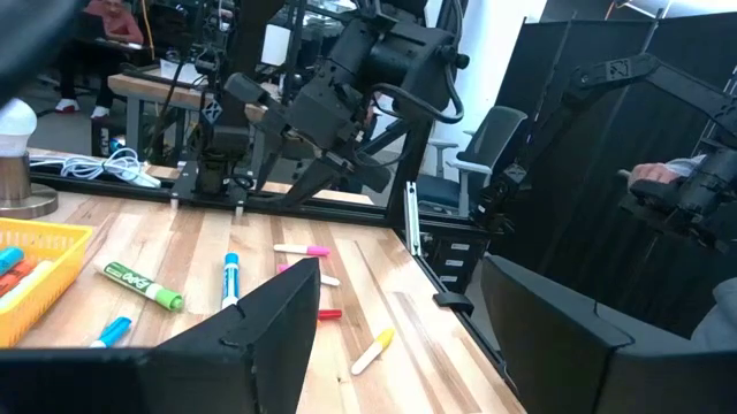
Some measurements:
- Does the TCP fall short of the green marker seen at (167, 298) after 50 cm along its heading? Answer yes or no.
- no
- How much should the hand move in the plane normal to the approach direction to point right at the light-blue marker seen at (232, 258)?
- left 20.0 cm, then down 17.7 cm
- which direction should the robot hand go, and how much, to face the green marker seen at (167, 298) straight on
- left 23.2 cm, then down 17.2 cm
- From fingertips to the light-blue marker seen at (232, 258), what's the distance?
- 44.4 cm
